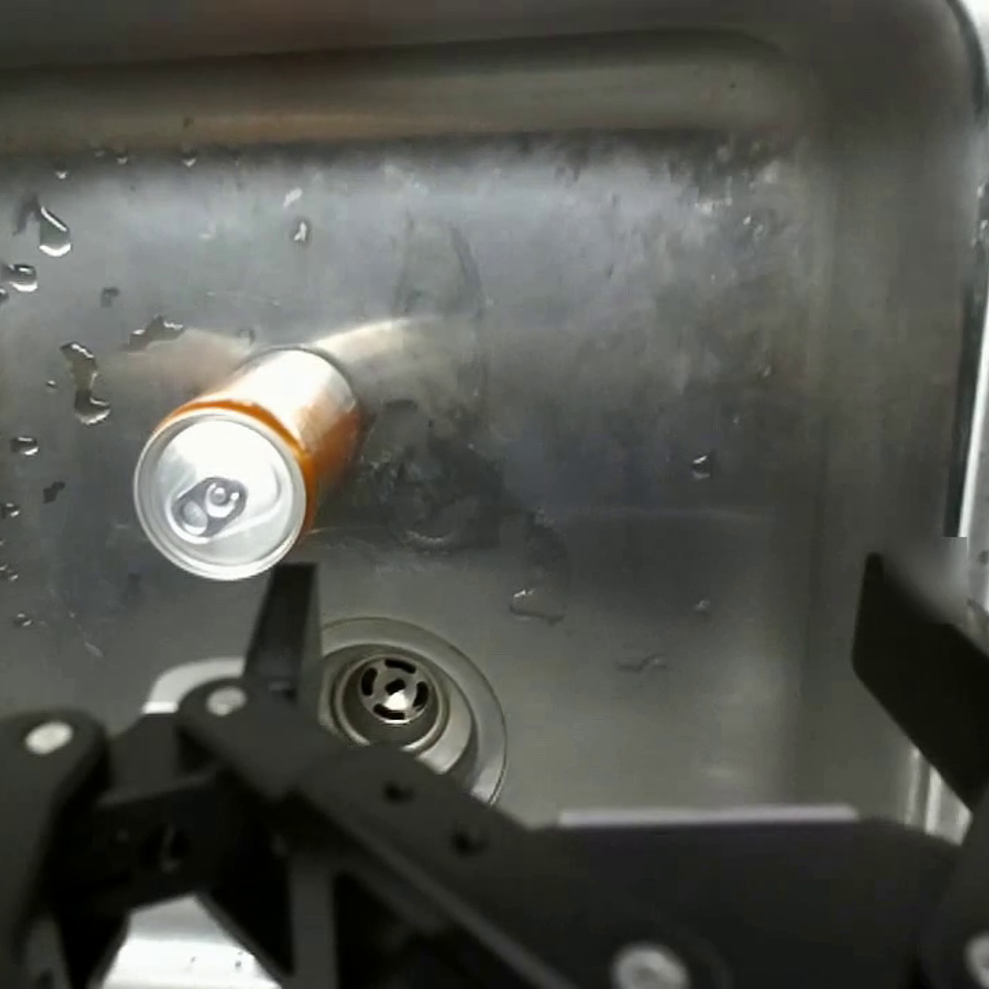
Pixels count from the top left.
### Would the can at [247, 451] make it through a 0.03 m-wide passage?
no

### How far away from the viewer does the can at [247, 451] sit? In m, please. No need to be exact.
about 0.30 m

